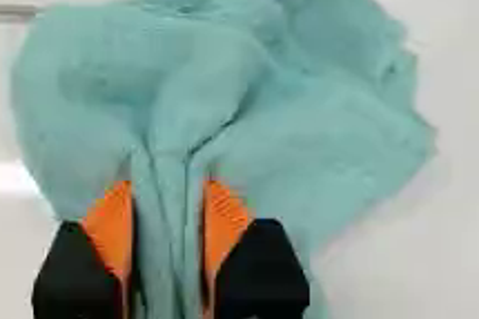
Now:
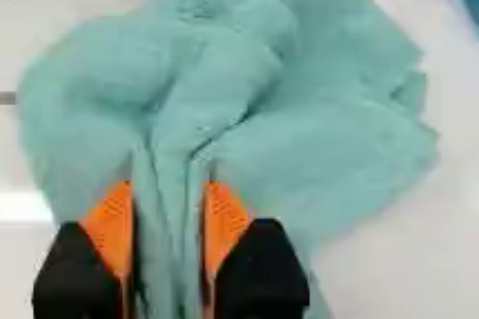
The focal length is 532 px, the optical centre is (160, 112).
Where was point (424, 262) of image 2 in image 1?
out of view
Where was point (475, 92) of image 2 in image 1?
out of view
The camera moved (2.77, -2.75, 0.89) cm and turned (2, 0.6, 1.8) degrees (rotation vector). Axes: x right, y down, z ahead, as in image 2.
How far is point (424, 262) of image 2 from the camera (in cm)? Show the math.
In image 1: out of view, so can't triangulate
Depth by eye ~ 21.3 cm
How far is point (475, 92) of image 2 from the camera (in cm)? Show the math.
In image 1: out of view, so can't triangulate
Depth by eye ~ 23.3 cm
